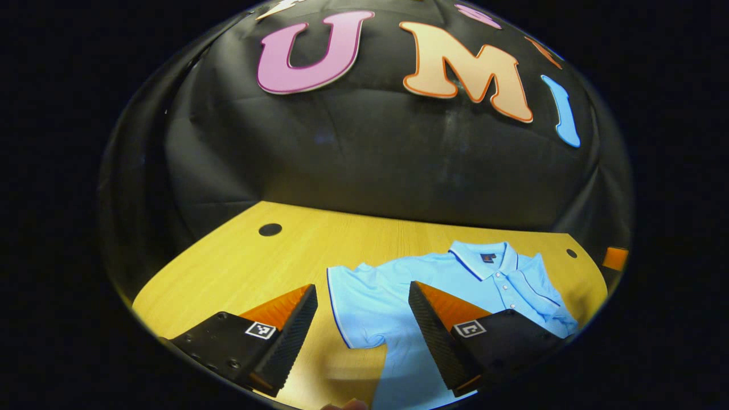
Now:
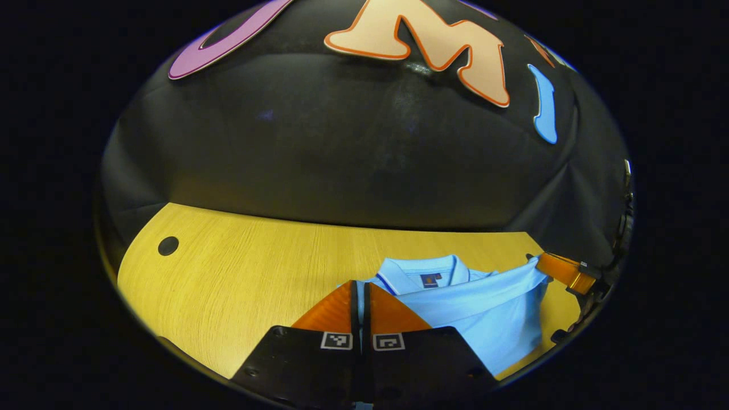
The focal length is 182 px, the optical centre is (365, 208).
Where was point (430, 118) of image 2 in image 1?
[477, 139]
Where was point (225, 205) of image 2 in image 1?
[323, 205]
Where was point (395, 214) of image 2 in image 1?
[459, 214]
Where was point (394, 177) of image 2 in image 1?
[457, 184]
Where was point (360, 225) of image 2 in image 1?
[433, 223]
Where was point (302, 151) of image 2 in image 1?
[393, 164]
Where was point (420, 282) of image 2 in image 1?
[480, 259]
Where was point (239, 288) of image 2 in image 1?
[342, 259]
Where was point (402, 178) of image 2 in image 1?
[463, 184]
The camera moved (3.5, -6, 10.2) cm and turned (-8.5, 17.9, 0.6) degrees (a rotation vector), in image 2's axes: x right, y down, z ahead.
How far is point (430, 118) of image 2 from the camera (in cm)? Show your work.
Same point in image 1: (477, 139)
Lens distortion: too large to triangulate
Depth ≈ 22.5 cm
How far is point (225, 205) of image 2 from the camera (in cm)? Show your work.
Same point in image 1: (323, 205)
Lens distortion: too large to triangulate
Depth ≈ 26.6 cm
